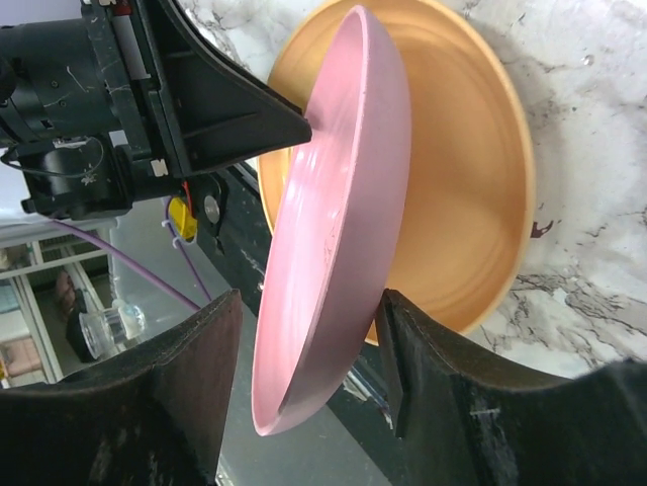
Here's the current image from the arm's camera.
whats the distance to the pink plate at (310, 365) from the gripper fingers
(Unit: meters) about 0.034 meters
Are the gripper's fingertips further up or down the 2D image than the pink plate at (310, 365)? up
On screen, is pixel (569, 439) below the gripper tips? yes
